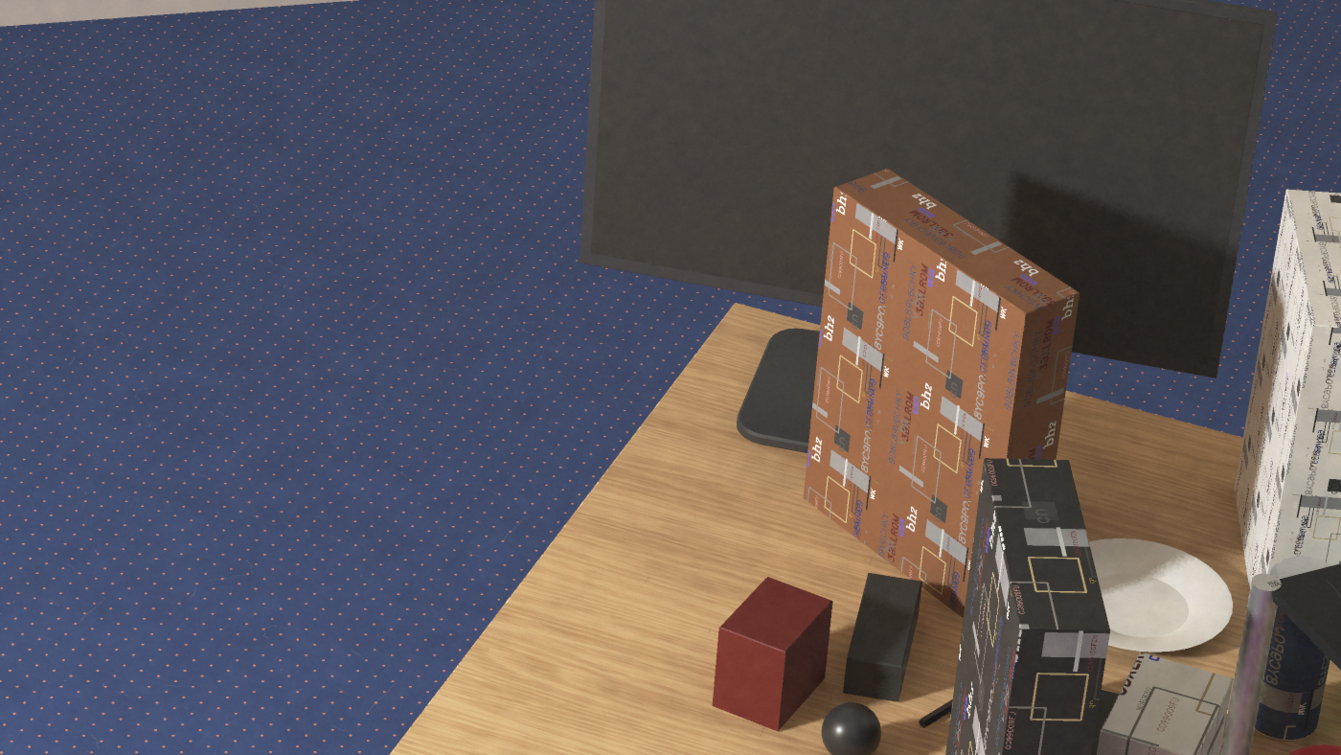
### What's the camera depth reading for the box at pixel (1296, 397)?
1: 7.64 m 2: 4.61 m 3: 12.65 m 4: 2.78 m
4

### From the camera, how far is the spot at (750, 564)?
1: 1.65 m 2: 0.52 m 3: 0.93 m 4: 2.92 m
4

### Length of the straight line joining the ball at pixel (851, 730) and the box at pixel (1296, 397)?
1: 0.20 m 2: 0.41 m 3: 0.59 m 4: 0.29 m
2

